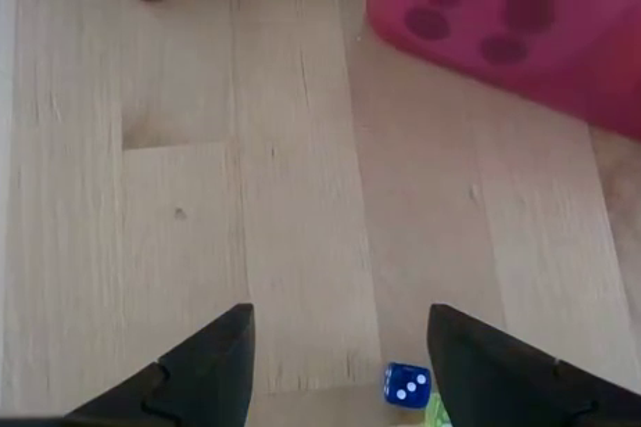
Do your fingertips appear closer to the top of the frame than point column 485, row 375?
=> yes
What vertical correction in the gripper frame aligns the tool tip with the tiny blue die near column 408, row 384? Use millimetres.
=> down: 40
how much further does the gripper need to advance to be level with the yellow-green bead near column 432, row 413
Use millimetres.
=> 30
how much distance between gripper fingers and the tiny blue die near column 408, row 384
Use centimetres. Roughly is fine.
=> 6
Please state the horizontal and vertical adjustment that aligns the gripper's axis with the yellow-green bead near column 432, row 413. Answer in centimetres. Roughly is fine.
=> right: 3, then down: 5
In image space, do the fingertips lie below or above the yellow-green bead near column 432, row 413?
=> above
